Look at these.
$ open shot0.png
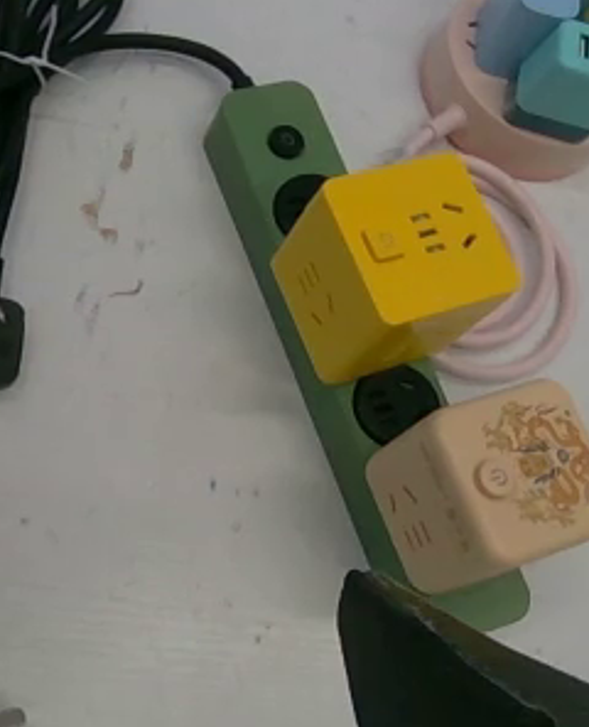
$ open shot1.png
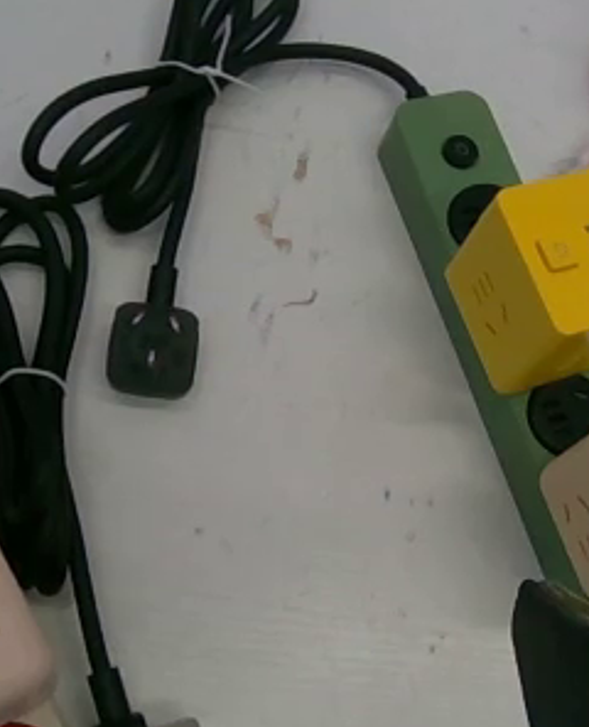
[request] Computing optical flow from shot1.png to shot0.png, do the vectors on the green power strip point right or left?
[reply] left
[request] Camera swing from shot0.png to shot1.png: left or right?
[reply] left
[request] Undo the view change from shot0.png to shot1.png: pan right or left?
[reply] right
